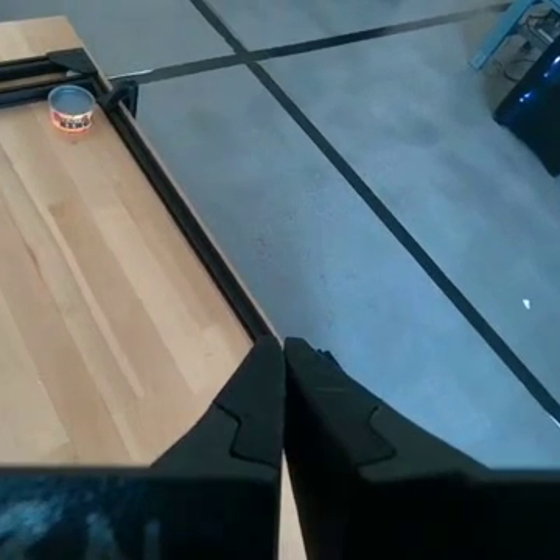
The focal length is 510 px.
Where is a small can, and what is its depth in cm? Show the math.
Pixel: (70, 98)
Opposite edges: (50, 108), (92, 108)
Size in the image = 92 − 50 = 42 px
Physical size ≈ 5.9 cm
Depth = focal length × physical size ÷ size in the image = 510 × 5.9 ÷ 42 = 71.6 cm
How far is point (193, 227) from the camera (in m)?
0.69
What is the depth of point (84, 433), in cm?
52.5
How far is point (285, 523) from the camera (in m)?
0.52
